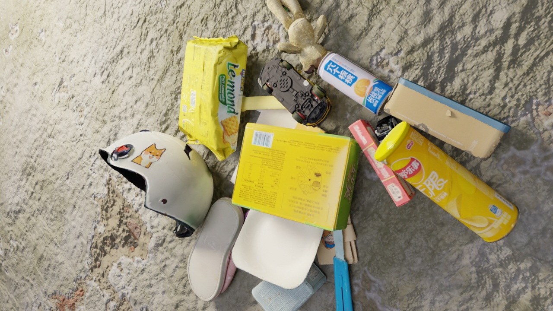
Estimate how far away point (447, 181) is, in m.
0.556
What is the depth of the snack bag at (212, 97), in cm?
82.1
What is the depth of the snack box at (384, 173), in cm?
66.7
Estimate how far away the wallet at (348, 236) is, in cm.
76.0
